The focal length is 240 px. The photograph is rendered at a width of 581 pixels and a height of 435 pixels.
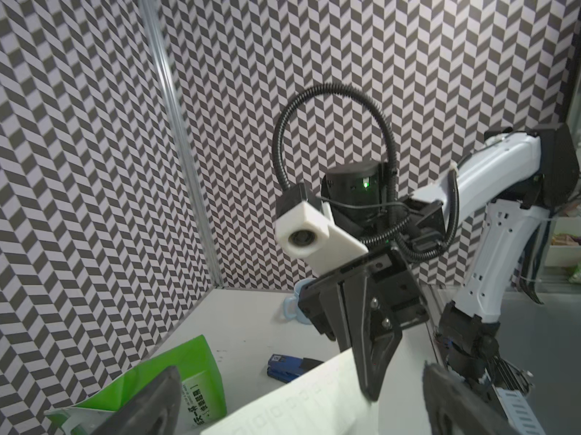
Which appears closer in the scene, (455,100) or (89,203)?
(89,203)

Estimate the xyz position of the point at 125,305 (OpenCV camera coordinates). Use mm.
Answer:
(-412, 208, 594)

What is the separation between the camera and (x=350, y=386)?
0.463 ft

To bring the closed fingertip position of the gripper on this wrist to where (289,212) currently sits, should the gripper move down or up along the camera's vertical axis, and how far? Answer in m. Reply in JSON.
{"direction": "up", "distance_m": 0.059}

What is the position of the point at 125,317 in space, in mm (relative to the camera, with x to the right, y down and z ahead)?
(-412, 237, 591)

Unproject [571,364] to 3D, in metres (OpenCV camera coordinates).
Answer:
(0.550, 0.269, 0.457)

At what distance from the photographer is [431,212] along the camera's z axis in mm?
278

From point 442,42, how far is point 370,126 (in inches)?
8.10

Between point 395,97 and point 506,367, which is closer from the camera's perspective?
point 506,367

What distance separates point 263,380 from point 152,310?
14.61 inches

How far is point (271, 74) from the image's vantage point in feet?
2.203

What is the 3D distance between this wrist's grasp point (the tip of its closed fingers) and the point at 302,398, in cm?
4.1

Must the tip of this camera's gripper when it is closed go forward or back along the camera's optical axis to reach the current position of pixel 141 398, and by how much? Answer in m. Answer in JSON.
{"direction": "back", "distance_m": 0.023}

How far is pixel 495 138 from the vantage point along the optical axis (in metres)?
0.367

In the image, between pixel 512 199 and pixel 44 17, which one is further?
pixel 44 17

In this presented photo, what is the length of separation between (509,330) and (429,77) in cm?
58.1

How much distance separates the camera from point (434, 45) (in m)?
0.569

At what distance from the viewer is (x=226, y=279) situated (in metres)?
0.925

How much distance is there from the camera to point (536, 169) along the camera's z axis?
341 mm

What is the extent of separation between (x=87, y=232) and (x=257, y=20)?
617mm

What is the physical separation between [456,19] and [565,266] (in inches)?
26.63

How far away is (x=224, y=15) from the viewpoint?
25.69 inches

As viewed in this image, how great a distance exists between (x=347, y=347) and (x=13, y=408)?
0.602 metres

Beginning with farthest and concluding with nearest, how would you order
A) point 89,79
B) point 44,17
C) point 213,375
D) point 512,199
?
point 89,79 > point 44,17 > point 213,375 > point 512,199

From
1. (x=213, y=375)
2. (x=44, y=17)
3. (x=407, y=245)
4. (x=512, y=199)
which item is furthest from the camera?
(x=44, y=17)

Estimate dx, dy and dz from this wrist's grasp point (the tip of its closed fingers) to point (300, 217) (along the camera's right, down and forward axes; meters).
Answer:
(0.008, -0.056, 0.087)

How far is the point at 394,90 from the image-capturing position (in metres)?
0.612
